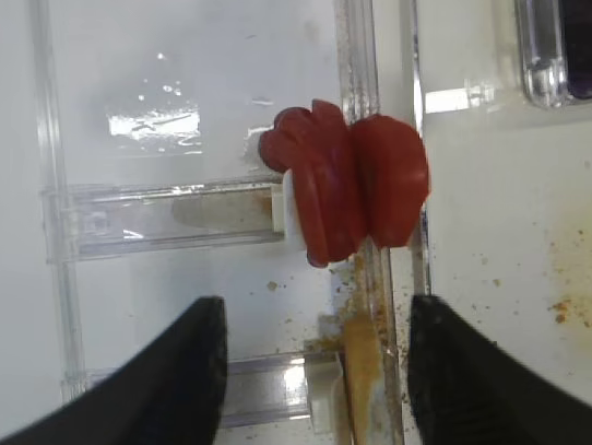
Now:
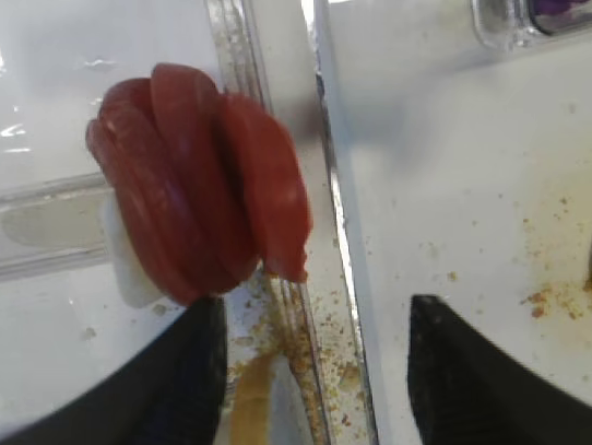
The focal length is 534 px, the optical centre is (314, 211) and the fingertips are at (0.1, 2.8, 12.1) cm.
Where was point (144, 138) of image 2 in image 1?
[317, 137]
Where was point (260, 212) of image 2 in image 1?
[390, 193]
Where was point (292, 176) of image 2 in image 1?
[421, 161]
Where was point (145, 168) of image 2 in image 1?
[319, 156]
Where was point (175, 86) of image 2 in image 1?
[329, 111]
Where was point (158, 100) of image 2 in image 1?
[320, 117]
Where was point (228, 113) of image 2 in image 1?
[366, 129]
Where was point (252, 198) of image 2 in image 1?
[384, 184]
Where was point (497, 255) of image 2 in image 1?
[530, 269]
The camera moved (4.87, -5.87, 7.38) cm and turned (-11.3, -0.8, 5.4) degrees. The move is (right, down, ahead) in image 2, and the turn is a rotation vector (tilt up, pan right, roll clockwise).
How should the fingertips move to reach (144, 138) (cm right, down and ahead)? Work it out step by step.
Match in image 1: (317, 137)
Lens distortion: small
Corrected for the turn = (317, 137) rotated by (11.3, 0.8, -5.4) degrees = (312, 25)
Parallax in x = 312 - 144 = 168 px
Pixels from centre = 312 - 314 = -2 px
Depth = (focal length * move right - pixels from centre * move ahead) / parallax = (534 * 4.87 - (-2) * 7.38) / 168 = (2600.58 - (-14.76)) / 168 = 2615.34 / 168 = 15.6 cm
Right of the camera = (x - centre x) * depth / focal length = (144 - 314) * 15.6 / 534 = -5.0 cm
Down from the camera = (y - centre y) * depth / focal length = (138 - 211) * 15.6 / 534 = -2.1 cm
From the fingertips = (right, down, depth) - fingertips = (-5.0, -2.1, 15.6) - (0.1, 2.8, 12.1) = (-5.1, -4.9, 3.5) cm
If I closed now, would that point be between the fingertips? no
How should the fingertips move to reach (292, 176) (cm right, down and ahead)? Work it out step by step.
Match in image 1: (421, 161)
Lens distortion: small
Corrected for the turn = (421, 161) rotated by (11.3, 0.8, -5.4) degrees = (423, 40)
Parallax in y = 40 - 176 = -136 px
Pixels from centre = 40 - 211 = -171 px
Depth = (focal length * move down - pixels from centre * move ahead) / parallax = (534 * (-5.87) - (-171) * 7.38) / (-136) = (-3134.58 - (-1261.98)) / (-136) = -1872.6 / (-136) = 13.8 cm
Right of the camera = (x - centre x) * depth / focal length = (292 - 314) * 13.8 / 534 = -0.6 cm
Down from the camera = (y - centre y) * depth / focal length = (176 - 211) * 13.8 / 534 = -0.9 cm
From the fingertips = (right, down, depth) - fingertips = (-0.6, -0.9, 13.8) - (0.1, 2.8, 12.1) = (-0.7, -3.7, 1.7) cm
If I closed now, would that point be between the fingertips? no
